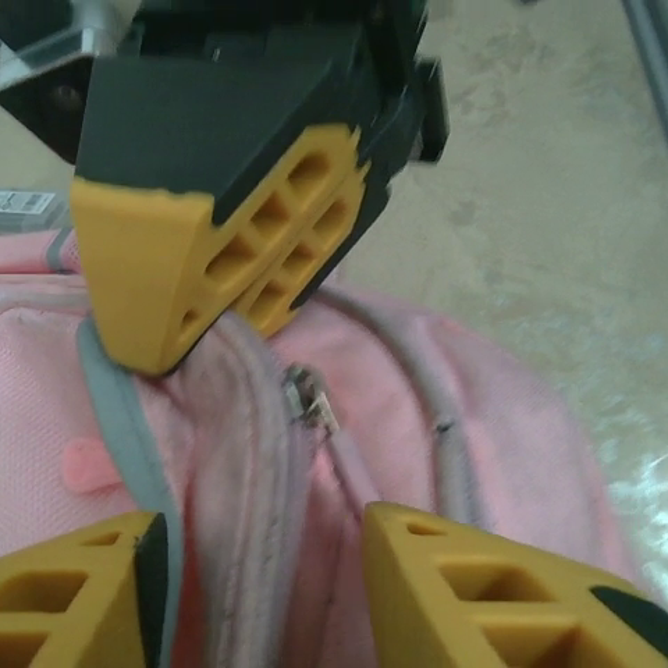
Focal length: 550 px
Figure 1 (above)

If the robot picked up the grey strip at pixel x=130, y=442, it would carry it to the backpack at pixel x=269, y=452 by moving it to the right in the frame.
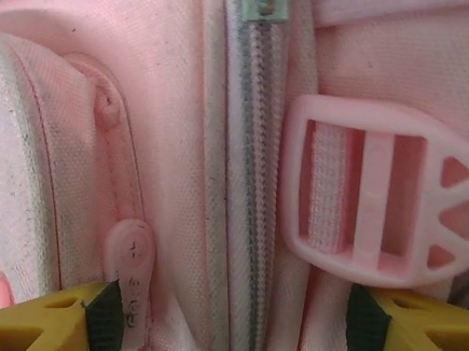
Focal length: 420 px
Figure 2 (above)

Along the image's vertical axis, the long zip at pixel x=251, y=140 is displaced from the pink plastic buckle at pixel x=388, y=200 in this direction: up.
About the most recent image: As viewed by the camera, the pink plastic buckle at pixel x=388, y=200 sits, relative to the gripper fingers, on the right.
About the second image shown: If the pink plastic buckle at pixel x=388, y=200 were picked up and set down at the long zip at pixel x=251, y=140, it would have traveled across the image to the left.
